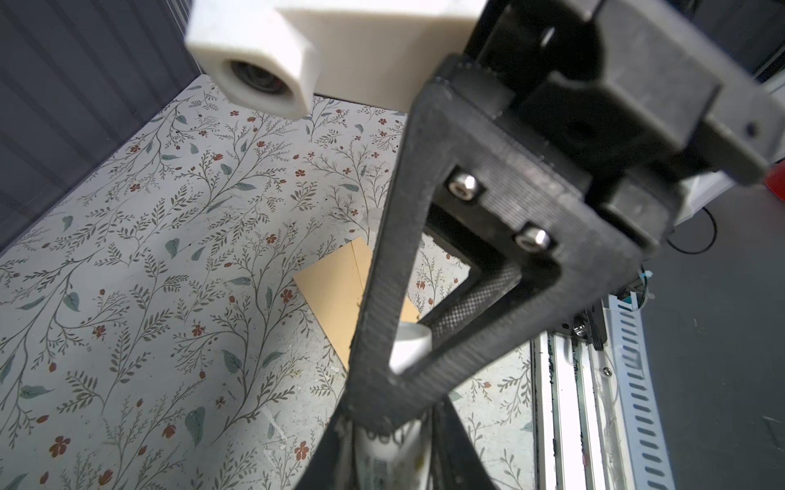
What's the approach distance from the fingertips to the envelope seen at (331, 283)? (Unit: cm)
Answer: 24.7 centimeters
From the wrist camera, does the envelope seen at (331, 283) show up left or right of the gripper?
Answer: left
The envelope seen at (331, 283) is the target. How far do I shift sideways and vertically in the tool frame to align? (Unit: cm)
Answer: left: 7.8 centimeters and down: 11.9 centimeters
